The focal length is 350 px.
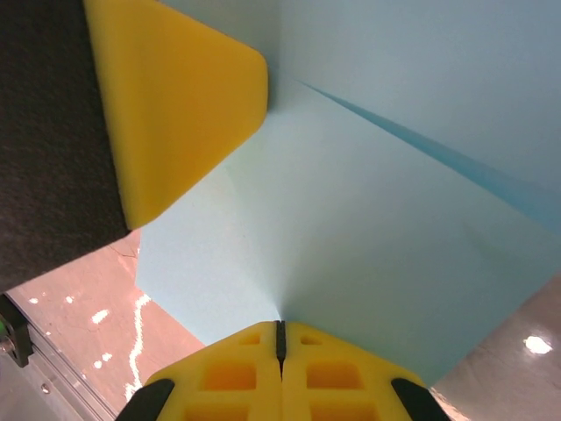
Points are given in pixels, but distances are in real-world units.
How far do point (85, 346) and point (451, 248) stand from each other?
225 millimetres

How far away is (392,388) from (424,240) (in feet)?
0.094

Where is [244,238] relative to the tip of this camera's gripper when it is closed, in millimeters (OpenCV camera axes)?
(-10, -28, 5)

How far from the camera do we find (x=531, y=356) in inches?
2.65

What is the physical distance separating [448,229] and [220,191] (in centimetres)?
5.9

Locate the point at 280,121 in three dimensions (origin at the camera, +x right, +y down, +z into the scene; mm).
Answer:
(1, -21, 79)

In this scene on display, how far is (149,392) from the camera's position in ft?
0.197

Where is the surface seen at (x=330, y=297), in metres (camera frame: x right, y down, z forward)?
(0.014, 0.022, 0.088)

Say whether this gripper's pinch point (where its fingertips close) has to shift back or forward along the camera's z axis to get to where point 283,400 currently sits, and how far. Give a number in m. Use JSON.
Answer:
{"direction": "back", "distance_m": 0.035}

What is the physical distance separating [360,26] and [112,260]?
0.135 m

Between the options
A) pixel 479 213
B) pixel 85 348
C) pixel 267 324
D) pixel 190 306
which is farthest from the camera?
pixel 85 348

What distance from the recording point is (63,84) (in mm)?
42

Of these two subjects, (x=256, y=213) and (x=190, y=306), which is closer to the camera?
(x=256, y=213)

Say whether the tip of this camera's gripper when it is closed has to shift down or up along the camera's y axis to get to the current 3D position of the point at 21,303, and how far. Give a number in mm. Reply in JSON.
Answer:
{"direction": "down", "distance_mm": 34}

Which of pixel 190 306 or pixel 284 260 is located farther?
pixel 190 306

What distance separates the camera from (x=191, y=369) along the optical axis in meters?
0.067

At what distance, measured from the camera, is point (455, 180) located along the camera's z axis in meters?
0.063

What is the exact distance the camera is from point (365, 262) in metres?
0.079

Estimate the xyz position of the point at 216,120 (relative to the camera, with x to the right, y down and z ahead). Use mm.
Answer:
(-11, -16, 61)

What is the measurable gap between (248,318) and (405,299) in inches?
2.05

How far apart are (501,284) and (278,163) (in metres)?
0.053

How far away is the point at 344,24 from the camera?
0.064 m

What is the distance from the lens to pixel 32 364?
300 millimetres

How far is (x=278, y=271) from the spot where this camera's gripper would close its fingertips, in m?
0.019

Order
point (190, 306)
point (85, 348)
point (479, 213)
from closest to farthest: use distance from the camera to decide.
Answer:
point (479, 213) → point (190, 306) → point (85, 348)

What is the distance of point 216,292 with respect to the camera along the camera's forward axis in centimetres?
11.4
